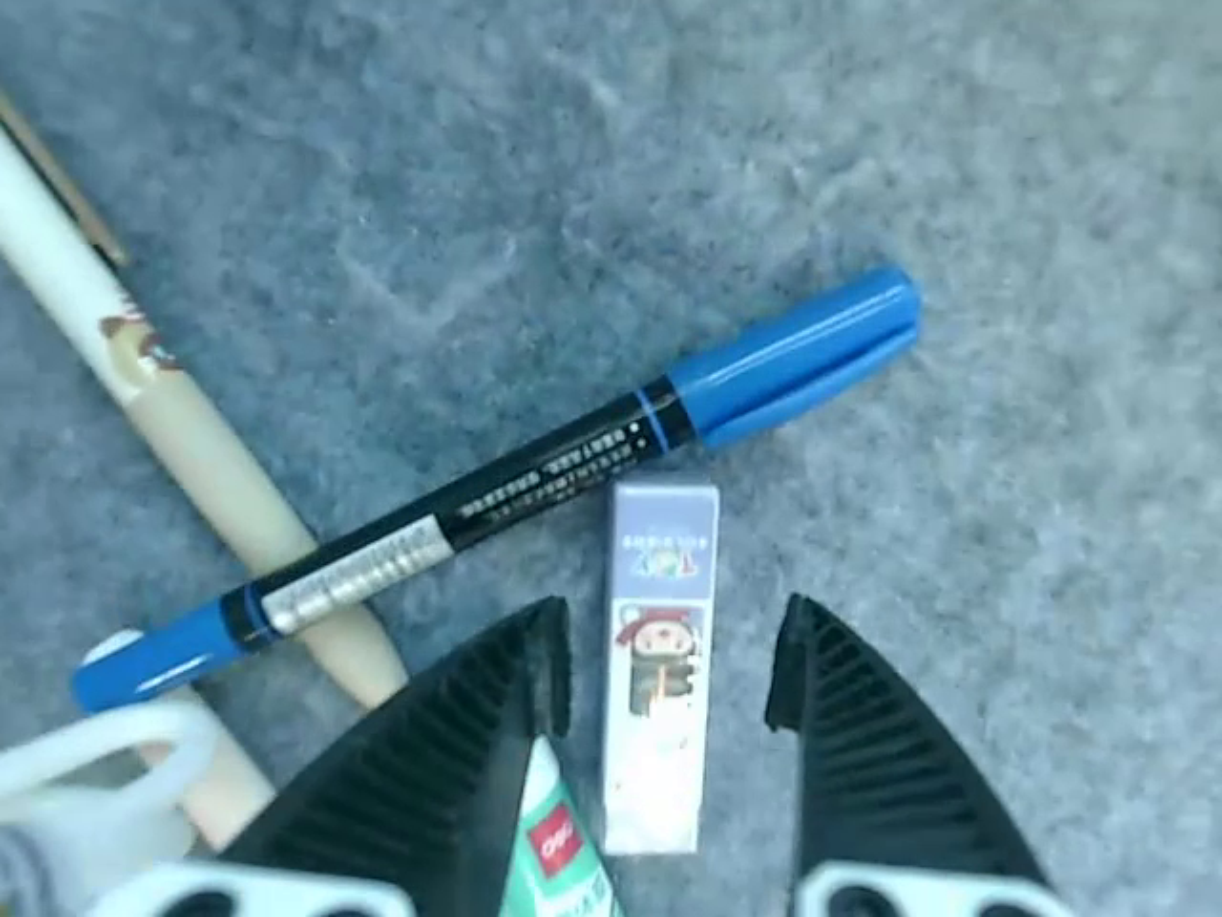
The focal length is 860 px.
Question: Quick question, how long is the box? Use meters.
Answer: around 0.061m

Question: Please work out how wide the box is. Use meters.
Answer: around 0.016m

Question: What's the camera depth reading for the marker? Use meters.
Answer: around 0.133m

